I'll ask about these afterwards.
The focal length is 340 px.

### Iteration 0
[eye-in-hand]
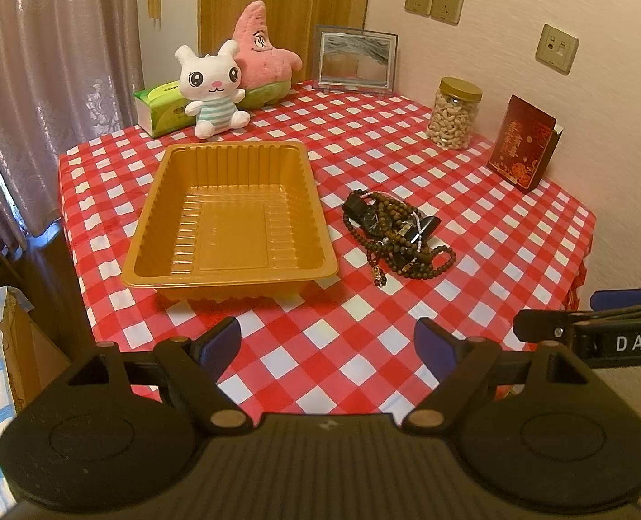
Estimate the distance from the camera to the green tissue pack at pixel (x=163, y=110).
It's 561 mm away.
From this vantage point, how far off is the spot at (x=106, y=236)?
Somewhere near 407 mm.
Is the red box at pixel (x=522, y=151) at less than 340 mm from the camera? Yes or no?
No
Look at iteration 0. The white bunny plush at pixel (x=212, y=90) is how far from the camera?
546 mm from the camera.
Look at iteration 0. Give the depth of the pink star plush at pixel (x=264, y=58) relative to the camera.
Maybe 621 mm.

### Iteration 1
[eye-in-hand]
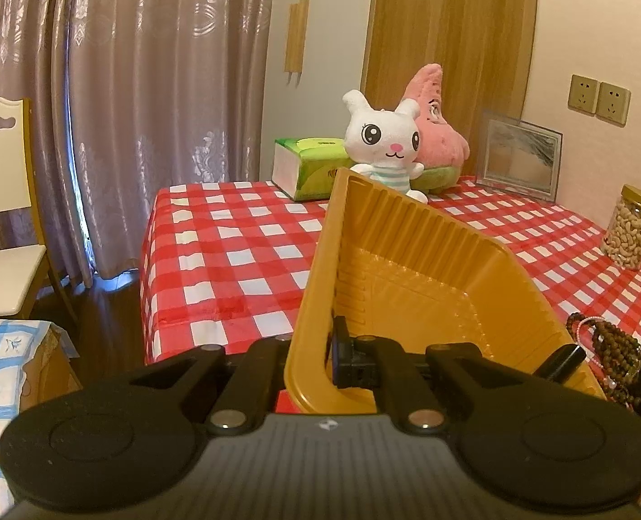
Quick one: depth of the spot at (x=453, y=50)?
Maybe 575 mm.

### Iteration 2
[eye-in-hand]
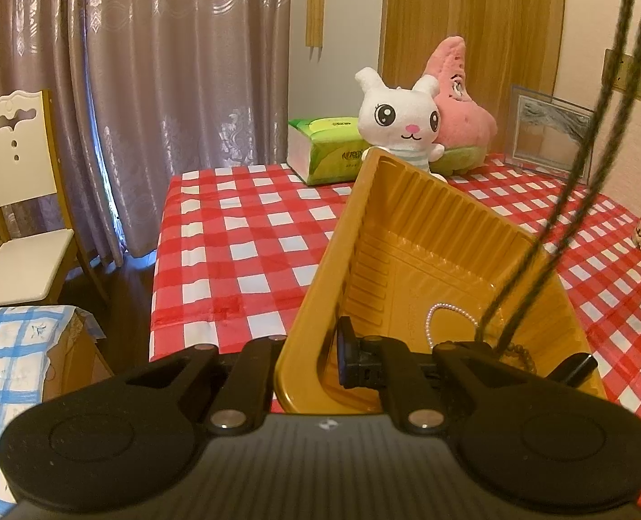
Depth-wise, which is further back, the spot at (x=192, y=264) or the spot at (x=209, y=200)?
The spot at (x=209, y=200) is the farther one.
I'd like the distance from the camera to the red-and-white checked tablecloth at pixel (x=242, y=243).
Approximately 365 mm.
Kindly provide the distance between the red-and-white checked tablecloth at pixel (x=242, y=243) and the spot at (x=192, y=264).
approx 62 mm
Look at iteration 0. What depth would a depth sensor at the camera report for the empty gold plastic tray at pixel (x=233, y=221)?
Maybe 454 mm.
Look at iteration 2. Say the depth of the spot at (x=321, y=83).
824 mm.
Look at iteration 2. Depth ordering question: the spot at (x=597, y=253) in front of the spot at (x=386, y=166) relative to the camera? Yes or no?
No
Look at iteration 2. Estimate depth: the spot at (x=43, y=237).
The camera is 923 mm from the spot at (x=43, y=237).
